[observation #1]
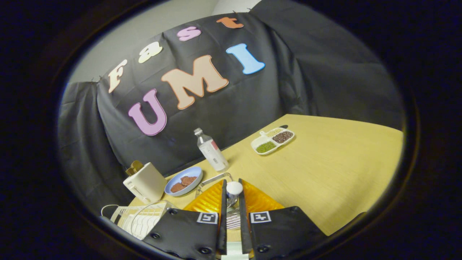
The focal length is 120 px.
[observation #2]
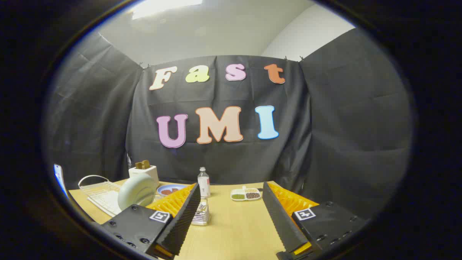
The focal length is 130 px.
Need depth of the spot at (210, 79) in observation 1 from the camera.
25.7in
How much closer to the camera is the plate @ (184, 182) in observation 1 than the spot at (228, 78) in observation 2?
26.2in
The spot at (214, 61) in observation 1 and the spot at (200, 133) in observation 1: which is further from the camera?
The spot at (214, 61) in observation 1
